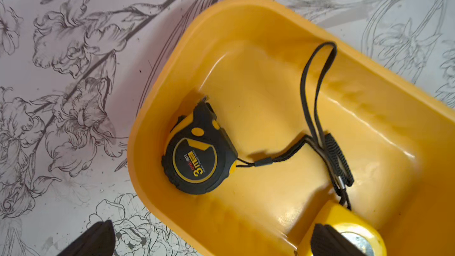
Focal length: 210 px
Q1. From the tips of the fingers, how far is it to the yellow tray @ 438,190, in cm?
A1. 19.6 centimetres

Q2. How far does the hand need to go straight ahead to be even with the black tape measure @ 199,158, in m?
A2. 0.084 metres

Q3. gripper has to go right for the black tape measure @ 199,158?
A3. nope

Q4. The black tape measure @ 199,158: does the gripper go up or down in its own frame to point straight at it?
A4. down

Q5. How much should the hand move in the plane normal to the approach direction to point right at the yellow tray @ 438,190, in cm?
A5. right: 18.1 centimetres, down: 4.1 centimetres

